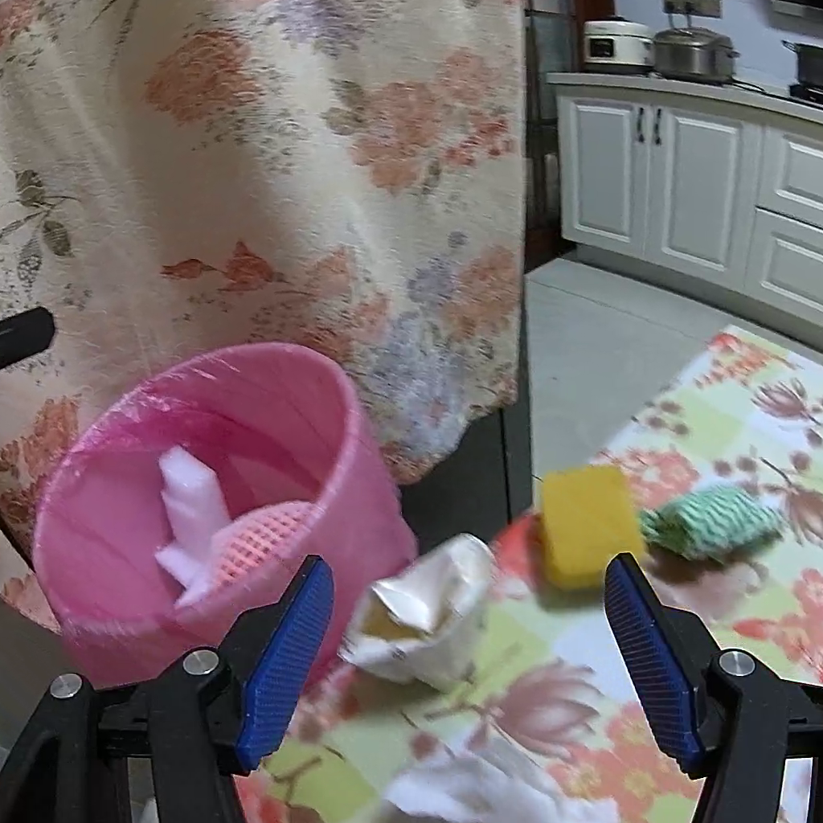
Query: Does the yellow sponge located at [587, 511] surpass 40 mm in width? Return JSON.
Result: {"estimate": true}
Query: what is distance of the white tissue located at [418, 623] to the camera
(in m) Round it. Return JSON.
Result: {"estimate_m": 0.19}
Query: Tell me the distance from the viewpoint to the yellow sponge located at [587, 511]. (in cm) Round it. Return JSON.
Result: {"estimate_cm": 26}
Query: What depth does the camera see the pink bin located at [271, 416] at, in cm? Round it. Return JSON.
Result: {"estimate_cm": 37}
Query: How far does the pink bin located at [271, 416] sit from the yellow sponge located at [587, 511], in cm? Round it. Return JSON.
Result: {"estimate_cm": 26}
